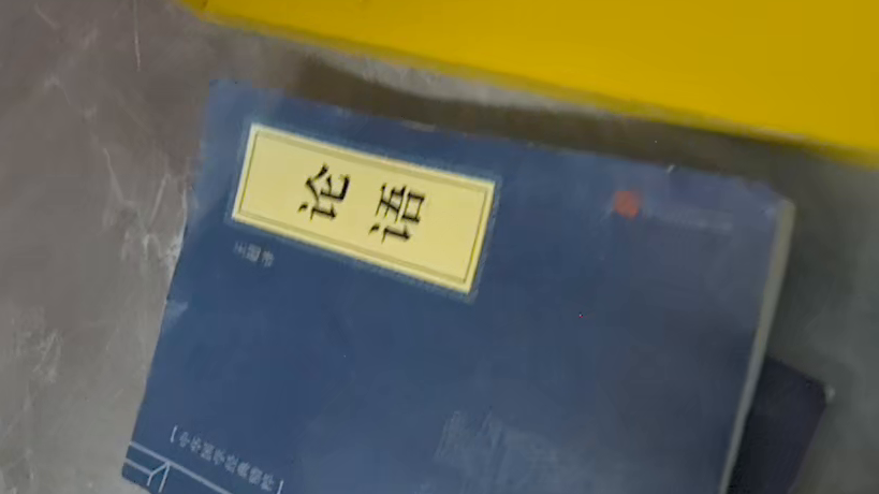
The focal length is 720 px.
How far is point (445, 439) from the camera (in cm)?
20.0
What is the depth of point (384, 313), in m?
0.216
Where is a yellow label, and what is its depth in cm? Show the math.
Location: (401, 217)
Opposite edges: (350, 256), (374, 155)
Apparent size = √((374 - 350)² + (256 - 155)²) = 104 px
Actual size ≈ 3.1 cm
Distance from the camera = focal length × actual size / apparent size = 720 × 3.1 / 104 = 21.5 cm
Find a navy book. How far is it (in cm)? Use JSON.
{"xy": [452, 378], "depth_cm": 20.3}
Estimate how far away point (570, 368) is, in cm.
18.8
